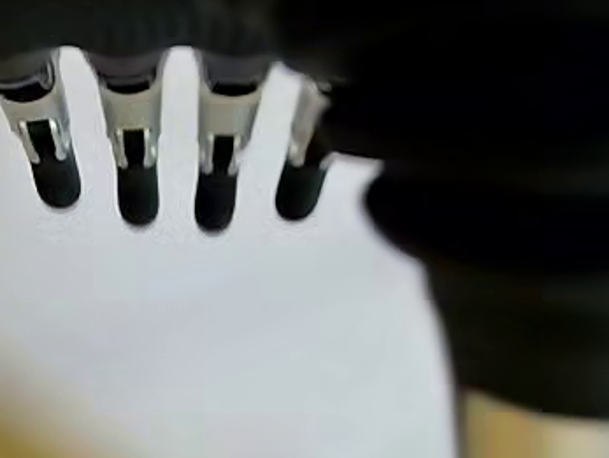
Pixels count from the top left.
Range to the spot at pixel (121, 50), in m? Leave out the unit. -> 0.08
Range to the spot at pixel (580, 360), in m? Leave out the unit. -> 0.08
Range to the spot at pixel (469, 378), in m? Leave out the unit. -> 0.09
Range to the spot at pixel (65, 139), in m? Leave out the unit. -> 0.13
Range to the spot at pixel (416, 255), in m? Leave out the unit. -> 0.08
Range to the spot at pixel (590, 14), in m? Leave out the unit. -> 0.05
